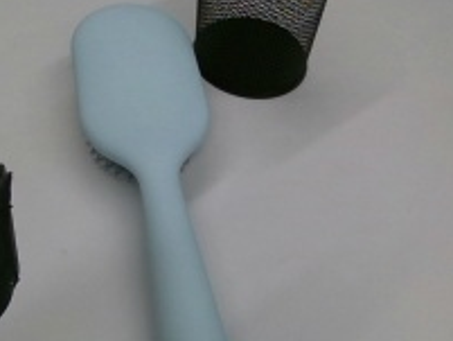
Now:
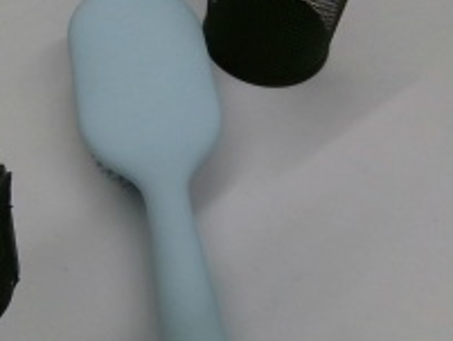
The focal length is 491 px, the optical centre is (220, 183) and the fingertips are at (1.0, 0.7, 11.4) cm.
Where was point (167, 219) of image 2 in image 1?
[161, 203]
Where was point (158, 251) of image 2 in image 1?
[152, 228]
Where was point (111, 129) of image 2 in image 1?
[110, 124]
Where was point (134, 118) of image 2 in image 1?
[130, 114]
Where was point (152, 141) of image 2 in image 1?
[146, 133]
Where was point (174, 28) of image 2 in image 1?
[167, 39]
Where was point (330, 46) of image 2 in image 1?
[307, 62]
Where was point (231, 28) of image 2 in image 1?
[217, 44]
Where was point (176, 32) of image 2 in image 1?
[169, 43]
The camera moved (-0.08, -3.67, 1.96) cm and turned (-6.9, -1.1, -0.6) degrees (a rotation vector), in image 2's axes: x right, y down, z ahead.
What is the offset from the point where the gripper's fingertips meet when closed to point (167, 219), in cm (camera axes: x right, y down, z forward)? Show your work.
Same point in image 1: (161, 203)
Lens distortion: small
With the camera's turn undone = (161, 203) rotated by (6.9, 1.1, 0.6) degrees = (171, 143)
Shift in y = 143 - 219 = -76 px
Pixels from centre = 143 - 183 = -40 px
Depth = (focal length * move down - pixels from centre * move ahead) / shift = (491 * (-3.67) - (-40) * 1.96) / (-76) = (-1801.97 - (-78.4)) / (-76) = -1723.57 / (-76) = 22.7 cm
Right of the camera = (x - centre x) * depth / focal length = (167 - 220) * 22.7 / 491 = -2.5 cm
Down from the camera = (y - centre y) * depth / focal length = (219 - 183) * 22.7 / 491 = 1.7 cm
Offset = (right, down, depth) - fingertips = (-2.5, 1.7, 22.7) - (1.0, 0.7, 11.4) = (-3.5, 1.0, 11.3) cm
Would closing now pinch that exact spot? no
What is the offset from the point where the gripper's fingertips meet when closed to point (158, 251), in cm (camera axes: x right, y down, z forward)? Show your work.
Same point in image 1: (152, 228)
Lens distortion: small
With the camera's turn undone = (152, 228) rotated by (6.9, 1.1, 0.6) degrees = (162, 168)
Shift in y = 168 - 251 = -83 px
Pixels from centre = 168 - 183 = -15 px
Depth = (focal length * move down - pixels from centre * move ahead) / shift = (491 * (-3.67) - (-15) * 1.96) / (-83) = (-1801.97 - (-29.4)) / (-83) = -1772.57 / (-83) = 21.4 cm
Right of the camera = (x - centre x) * depth / focal length = (158 - 220) * 21.4 / 491 = -2.7 cm
Down from the camera = (y - centre y) * depth / focal length = (251 - 183) * 21.4 / 491 = 3.0 cm
Offset = (right, down, depth) - fingertips = (-2.7, 3.0, 21.4) - (1.0, 0.7, 11.4) = (-3.7, 2.3, 10.0) cm
Would closing now pinch that exact spot? no
